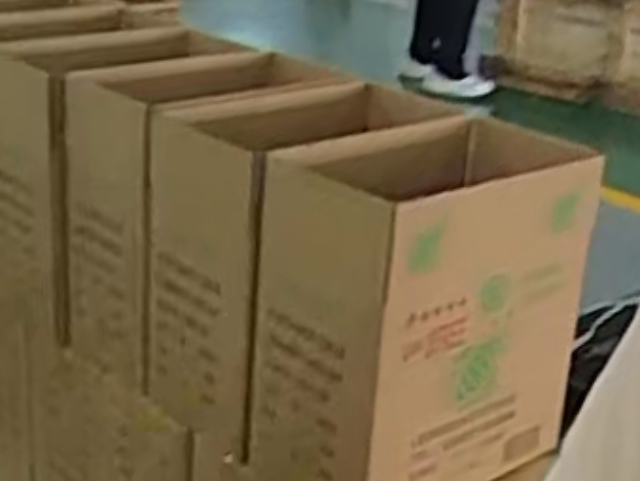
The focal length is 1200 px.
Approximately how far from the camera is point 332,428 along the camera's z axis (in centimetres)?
124.2

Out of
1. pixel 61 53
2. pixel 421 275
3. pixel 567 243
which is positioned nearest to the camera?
pixel 421 275

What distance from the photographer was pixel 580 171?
1305mm

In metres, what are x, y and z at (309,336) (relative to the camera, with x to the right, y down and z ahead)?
(-0.011, 0.103, 1.295)

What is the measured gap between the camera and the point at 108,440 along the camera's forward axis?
5.105 ft

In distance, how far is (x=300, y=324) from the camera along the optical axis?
128.7 centimetres

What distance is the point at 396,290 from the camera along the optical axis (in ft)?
3.79

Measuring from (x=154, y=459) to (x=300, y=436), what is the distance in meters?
0.28

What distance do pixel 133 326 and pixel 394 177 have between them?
15.44 inches

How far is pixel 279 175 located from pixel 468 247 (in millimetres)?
207

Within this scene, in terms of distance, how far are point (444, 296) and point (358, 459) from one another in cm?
19.8

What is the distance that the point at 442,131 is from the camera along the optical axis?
1.36 meters

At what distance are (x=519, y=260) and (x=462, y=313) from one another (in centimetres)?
9.2

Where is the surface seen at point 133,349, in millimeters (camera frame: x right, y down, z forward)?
(-230, 134, 1492)

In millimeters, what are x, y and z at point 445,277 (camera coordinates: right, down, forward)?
(126, 37, 1194)

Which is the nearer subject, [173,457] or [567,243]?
[567,243]

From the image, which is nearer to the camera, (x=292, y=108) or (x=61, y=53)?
(x=292, y=108)

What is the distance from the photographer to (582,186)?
131.9cm

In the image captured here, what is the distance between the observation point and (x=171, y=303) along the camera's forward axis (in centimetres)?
136.3

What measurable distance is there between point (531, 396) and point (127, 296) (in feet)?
1.64

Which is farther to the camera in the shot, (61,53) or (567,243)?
(61,53)

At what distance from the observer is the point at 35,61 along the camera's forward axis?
5.432 feet

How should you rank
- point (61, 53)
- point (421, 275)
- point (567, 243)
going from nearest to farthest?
point (421, 275), point (567, 243), point (61, 53)
